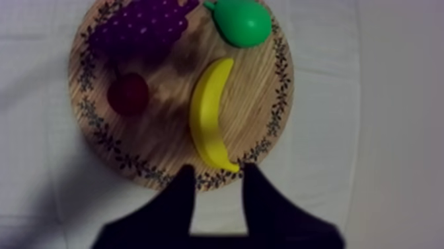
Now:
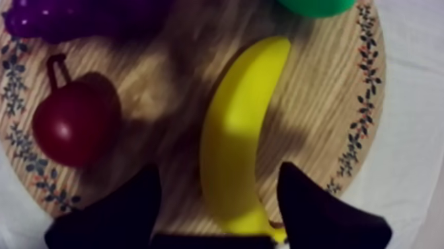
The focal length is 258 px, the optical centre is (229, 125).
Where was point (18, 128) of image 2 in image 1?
[87, 99]
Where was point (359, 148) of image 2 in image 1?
[280, 119]
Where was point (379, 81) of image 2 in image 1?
[289, 81]
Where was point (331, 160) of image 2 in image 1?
[262, 125]
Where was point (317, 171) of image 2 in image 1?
[254, 132]
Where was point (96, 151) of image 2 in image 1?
[142, 106]
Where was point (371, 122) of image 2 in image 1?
[286, 104]
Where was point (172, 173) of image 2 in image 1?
[173, 128]
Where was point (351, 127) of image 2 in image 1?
[273, 107]
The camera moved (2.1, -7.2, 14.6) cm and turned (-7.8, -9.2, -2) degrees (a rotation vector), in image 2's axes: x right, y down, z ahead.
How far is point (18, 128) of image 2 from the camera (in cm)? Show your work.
Match in image 1: (87, 99)
Lens distortion: too large to triangulate
Depth ≈ 12.4 cm
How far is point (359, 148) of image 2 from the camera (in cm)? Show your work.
Match in image 1: (280, 119)
Lens distortion: too large to triangulate
Depth ≈ 19.6 cm
